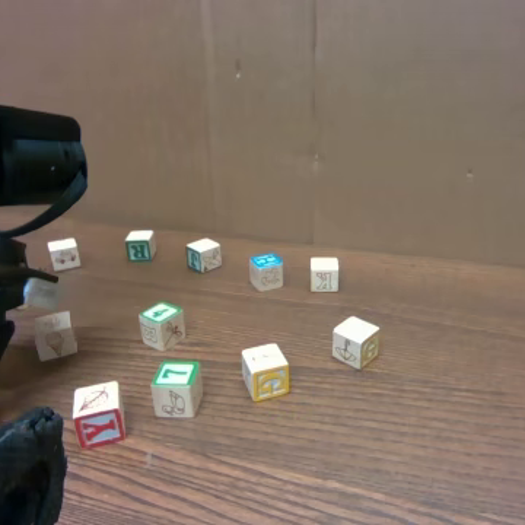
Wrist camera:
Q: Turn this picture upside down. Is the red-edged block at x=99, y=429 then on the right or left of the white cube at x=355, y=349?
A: right
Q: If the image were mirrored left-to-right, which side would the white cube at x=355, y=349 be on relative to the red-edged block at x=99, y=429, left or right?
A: left
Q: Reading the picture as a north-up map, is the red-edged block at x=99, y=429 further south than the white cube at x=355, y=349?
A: yes
